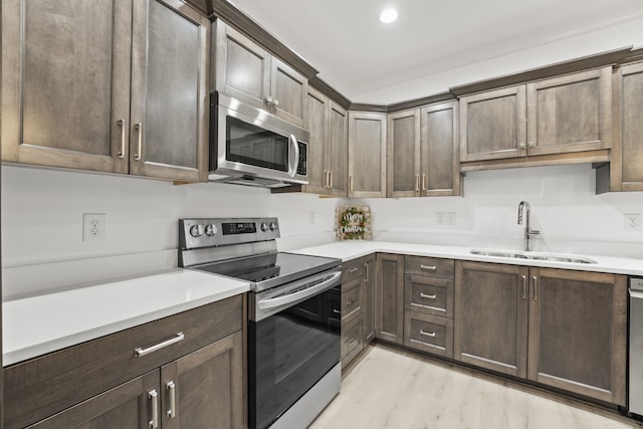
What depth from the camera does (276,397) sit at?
1.46 m

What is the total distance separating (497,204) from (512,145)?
55 cm

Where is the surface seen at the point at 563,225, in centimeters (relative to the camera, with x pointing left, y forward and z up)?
(-194, 243, -9)

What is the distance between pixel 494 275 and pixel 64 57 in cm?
262

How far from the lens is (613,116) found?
2.04 metres

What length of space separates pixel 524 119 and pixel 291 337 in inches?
91.0

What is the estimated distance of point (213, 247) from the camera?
1863 millimetres

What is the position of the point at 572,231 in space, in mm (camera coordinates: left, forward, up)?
(-1984, 2398, -135)

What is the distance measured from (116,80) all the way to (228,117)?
503 millimetres

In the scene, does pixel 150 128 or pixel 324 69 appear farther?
pixel 324 69

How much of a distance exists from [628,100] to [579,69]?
0.37 metres

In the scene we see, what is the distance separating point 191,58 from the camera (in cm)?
148

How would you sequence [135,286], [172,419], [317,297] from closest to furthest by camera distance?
[172,419], [135,286], [317,297]

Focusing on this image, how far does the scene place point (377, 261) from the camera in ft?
8.73

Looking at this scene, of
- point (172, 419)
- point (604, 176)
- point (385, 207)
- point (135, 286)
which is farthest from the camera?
point (385, 207)

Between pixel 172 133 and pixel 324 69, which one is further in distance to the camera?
pixel 324 69

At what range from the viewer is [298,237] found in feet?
8.73

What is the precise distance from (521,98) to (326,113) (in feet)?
4.99

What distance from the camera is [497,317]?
7.15 feet

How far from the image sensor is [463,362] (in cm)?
231

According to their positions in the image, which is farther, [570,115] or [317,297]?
[570,115]

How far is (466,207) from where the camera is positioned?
283 cm

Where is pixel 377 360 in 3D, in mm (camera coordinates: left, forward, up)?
(-458, 2488, -1196)
